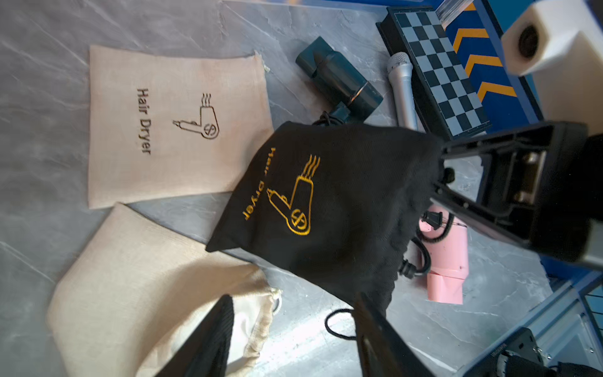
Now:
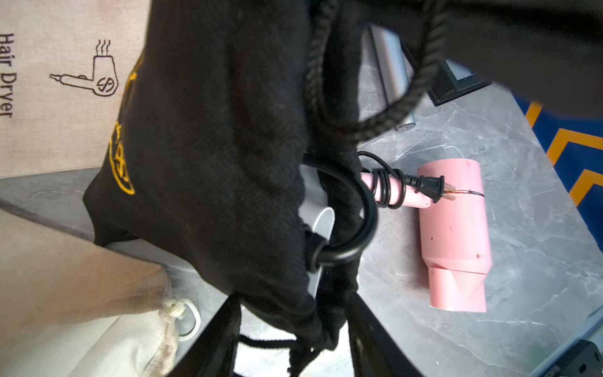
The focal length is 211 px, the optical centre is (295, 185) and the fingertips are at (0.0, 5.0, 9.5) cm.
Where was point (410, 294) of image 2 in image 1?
[412, 290]
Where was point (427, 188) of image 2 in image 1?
[431, 220]
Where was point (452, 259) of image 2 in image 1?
[443, 268]
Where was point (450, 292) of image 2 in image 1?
[441, 290]
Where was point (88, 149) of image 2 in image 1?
[204, 180]
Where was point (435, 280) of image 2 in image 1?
[431, 282]
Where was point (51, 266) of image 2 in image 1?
[187, 262]
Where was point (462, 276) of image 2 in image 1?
[449, 280]
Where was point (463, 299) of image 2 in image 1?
[449, 295]
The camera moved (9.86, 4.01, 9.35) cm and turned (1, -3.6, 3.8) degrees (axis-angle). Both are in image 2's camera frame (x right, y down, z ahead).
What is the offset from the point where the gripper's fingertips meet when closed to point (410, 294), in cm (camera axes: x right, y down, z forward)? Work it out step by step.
Same point in image 1: (412, 290)
Lens distortion: small
With the camera's turn undone = (412, 290) rotated by (-1, 3.6, -3.8) degrees = (438, 290)
Shift in x = 438 - 410 = 28 px
Pixels from centre = 438 - 295 = 143 px
Depth = (focal length * move right - pixels from centre * move ahead) / shift = (211 * 9.86 - 143 * 9.35) / 28 = (2080.46 - 1337.05) / 28 = 743.41 / 28 = 26.6 cm
Right of the camera ~ 14.6 cm
Down from the camera ~ 12.9 cm
Offset = (right, down, depth) - fingertips = (14.6, 12.9, 26.6) - (0.0, 5.0, 9.5) = (14.6, 7.9, 17.1) cm
Between the fingers? no
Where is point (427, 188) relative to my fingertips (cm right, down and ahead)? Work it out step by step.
Same point in image 1: (431, 220)
Lens distortion: small, but non-square pixels can throw off triangulation
Depth ~ 23.1 cm
Right of the camera = (x - centre x) * depth / focal length = (427 - 295) * 23.1 / 211 = 14.5 cm
Down from the camera = (y - centre y) * depth / focal length = (188 - 185) * 23.1 / 211 = 0.3 cm
Offset = (right, down, depth) - fingertips = (14.5, 0.3, 23.1) - (0.0, 5.0, 9.5) = (14.5, -4.7, 13.6) cm
Between the fingers? no
